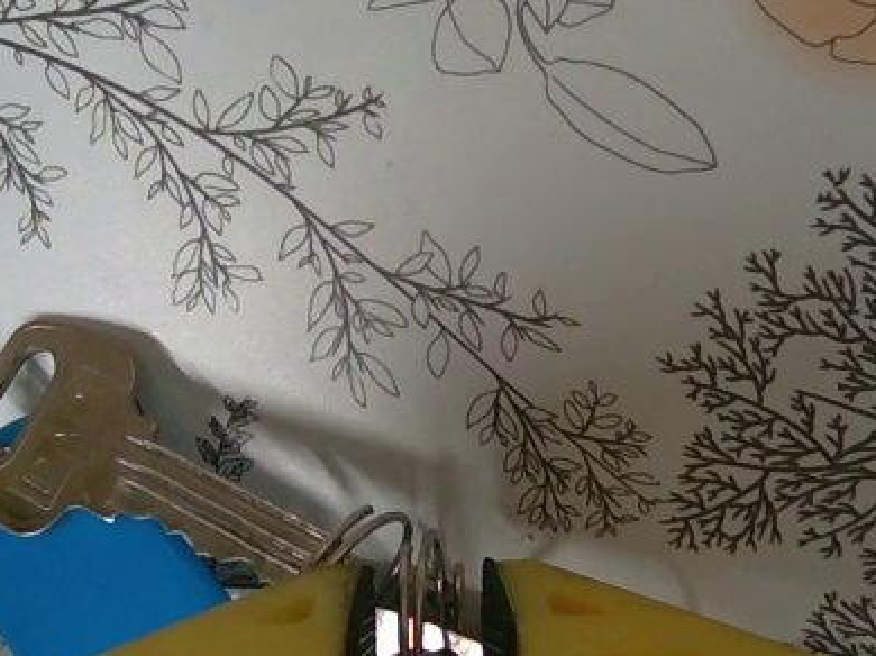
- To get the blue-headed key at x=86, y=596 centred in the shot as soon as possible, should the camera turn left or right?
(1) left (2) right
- (1) left
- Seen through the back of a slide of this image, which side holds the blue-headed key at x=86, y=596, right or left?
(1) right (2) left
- (1) right
